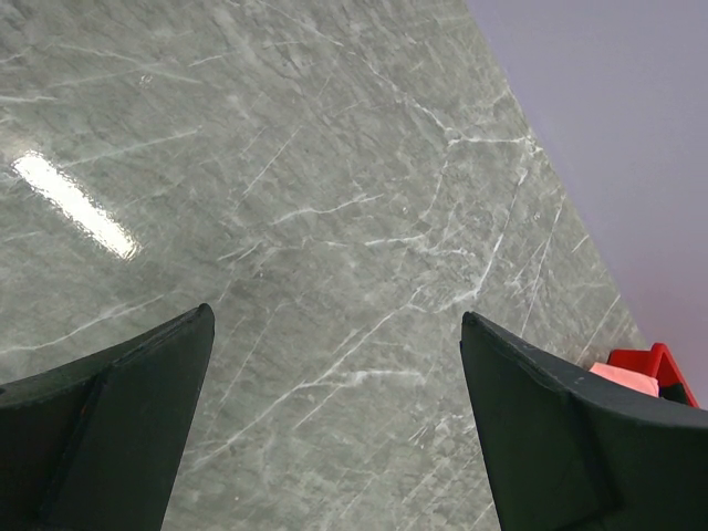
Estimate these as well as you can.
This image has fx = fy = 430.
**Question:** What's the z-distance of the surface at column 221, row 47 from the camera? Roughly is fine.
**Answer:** 35 cm.

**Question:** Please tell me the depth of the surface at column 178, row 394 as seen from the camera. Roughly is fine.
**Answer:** 12 cm.

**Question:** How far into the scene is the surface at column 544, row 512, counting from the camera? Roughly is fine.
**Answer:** 8 cm.

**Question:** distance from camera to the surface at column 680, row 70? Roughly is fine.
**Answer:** 47 cm.

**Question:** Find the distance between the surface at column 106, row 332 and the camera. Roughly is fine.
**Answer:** 30 cm.

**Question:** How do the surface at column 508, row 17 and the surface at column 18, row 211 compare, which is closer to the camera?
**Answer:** The surface at column 18, row 211.

